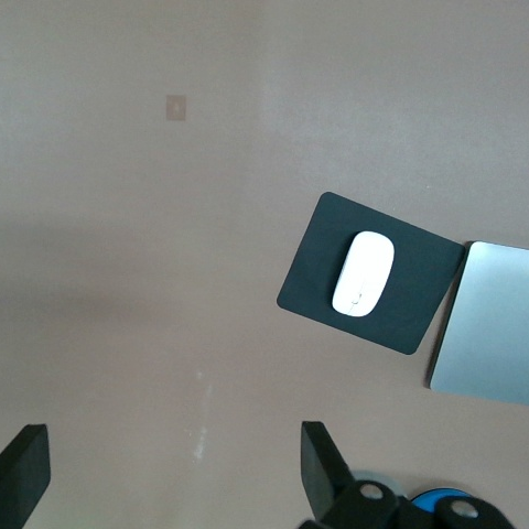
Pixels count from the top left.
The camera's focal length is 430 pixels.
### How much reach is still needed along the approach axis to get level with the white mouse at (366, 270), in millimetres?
Around 375 mm to go.

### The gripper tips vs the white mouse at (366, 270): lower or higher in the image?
In the image, the gripper tips appear lower than the white mouse at (366, 270).

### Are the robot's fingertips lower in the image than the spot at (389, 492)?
No.

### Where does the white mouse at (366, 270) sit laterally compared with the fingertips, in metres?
My estimate is 0.214 m to the right.

